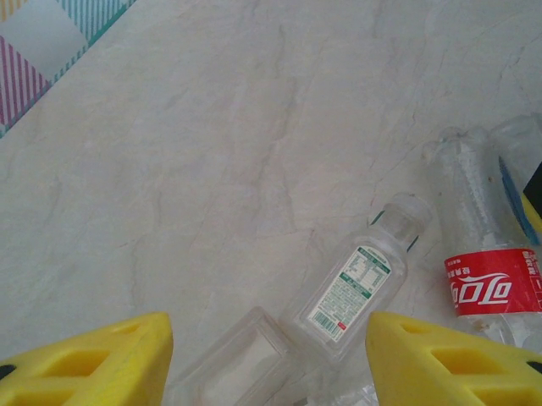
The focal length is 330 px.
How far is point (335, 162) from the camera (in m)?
0.36
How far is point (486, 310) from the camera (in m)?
0.24
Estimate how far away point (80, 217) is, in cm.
37.6
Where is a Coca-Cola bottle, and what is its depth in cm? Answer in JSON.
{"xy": [486, 288], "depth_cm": 24.3}
